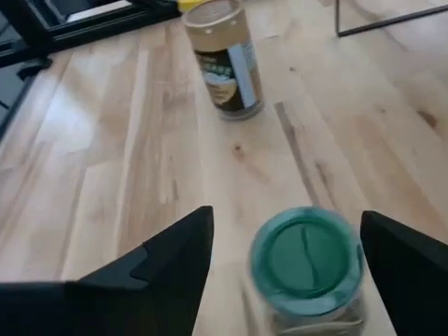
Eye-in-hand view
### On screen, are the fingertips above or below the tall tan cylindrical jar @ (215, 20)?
below

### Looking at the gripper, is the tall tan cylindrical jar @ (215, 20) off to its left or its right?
left

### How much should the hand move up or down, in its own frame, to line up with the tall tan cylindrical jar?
up: 8.8 cm

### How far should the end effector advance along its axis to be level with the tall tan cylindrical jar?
around 21.2 cm

